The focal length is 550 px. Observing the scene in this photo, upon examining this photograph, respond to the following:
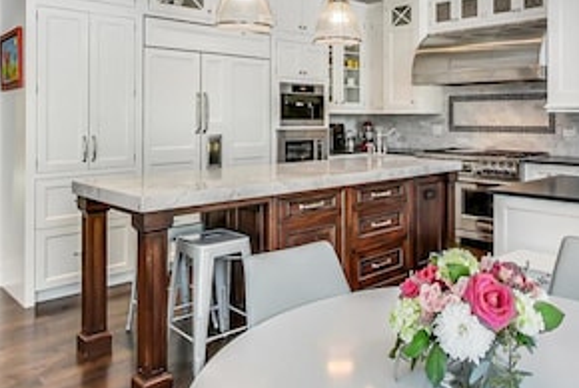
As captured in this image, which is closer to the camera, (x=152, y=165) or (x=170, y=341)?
(x=170, y=341)

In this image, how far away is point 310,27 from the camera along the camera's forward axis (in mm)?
5280

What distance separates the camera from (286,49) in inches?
201

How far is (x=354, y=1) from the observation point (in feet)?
21.5

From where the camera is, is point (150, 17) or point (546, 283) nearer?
point (546, 283)

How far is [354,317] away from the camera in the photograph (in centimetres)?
157

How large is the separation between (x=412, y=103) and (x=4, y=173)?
3963 mm

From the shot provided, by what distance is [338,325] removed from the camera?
4.97 feet

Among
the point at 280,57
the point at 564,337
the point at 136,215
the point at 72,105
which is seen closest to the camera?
the point at 564,337

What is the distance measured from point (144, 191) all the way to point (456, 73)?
13.3 feet

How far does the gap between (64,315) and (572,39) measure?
3.44 meters

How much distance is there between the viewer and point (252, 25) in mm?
2666

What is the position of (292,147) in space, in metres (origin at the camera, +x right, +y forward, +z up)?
(0.05, 5.30, 0.48)

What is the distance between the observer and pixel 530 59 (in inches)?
191

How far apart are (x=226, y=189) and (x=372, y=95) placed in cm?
413

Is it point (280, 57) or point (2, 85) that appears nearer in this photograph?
point (2, 85)

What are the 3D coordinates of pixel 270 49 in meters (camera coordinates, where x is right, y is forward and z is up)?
(-0.17, 4.97, 1.37)

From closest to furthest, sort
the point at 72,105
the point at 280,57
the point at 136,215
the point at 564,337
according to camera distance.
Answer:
the point at 564,337 < the point at 136,215 < the point at 72,105 < the point at 280,57

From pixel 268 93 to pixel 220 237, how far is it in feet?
7.89

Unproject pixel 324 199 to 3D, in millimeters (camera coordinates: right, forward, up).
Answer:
(203, 3029, -9)

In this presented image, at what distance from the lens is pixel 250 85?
4.88 meters

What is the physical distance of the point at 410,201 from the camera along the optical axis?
3.54 meters

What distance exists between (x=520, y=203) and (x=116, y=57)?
2.96 meters
